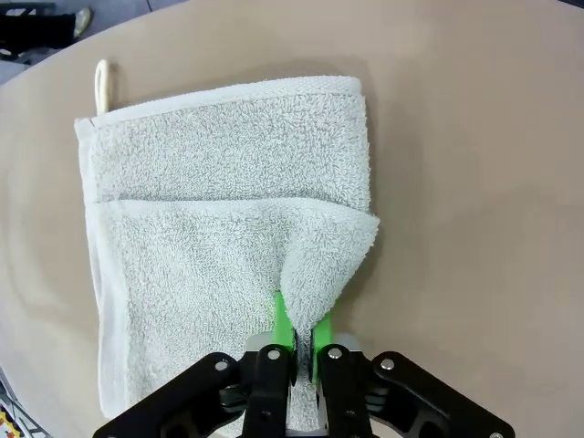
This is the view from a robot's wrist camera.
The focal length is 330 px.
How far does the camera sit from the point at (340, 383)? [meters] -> I'd say 0.089 m.
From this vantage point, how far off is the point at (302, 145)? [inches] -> I'd estimate 5.1 in.
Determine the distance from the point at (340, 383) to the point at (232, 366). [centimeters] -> ~3.5 cm
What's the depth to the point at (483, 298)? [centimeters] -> It's 13.7 cm away.
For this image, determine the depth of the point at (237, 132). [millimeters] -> Maybe 136 mm.
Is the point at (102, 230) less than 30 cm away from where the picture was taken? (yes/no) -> yes
